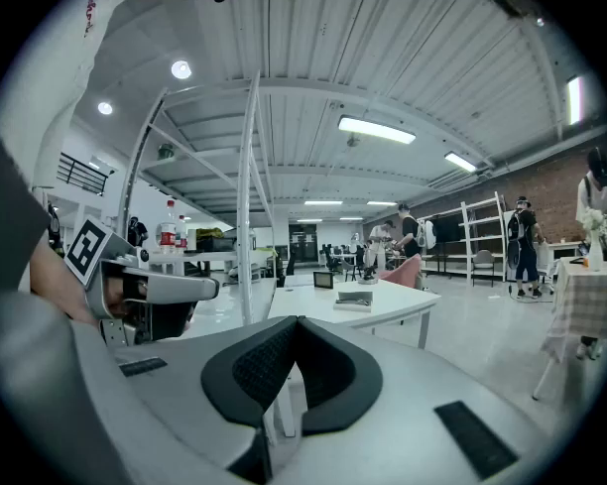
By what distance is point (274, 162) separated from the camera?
2855 mm

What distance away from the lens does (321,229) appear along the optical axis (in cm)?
497.6

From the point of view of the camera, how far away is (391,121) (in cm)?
171.7

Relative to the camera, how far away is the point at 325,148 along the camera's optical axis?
8.146ft

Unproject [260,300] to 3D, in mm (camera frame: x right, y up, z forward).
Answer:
(-364, -490, 1197)

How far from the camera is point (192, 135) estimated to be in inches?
30.17

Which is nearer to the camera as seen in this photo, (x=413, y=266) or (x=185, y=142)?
(x=185, y=142)

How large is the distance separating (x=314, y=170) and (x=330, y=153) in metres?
0.545

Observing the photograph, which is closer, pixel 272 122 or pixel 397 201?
pixel 272 122

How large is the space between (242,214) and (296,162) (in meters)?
2.927

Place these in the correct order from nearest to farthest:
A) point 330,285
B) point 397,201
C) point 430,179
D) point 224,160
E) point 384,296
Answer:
point 224,160, point 384,296, point 330,285, point 430,179, point 397,201

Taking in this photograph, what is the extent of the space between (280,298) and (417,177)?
4718mm

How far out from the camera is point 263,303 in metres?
1.108

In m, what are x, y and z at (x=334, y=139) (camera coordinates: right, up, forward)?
(0.546, 1.778, 2.241)

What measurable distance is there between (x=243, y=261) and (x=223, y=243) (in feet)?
2.401

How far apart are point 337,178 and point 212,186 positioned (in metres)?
3.346

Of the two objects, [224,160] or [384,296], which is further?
[384,296]

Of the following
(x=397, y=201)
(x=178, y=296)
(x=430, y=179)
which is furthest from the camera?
(x=397, y=201)

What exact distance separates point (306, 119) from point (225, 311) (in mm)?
2493

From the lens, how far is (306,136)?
7.112ft

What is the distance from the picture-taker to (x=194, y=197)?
0.913 meters

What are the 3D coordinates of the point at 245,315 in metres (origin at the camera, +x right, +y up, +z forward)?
(-0.191, -0.245, 0.449)

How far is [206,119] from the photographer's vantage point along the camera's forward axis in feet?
2.196
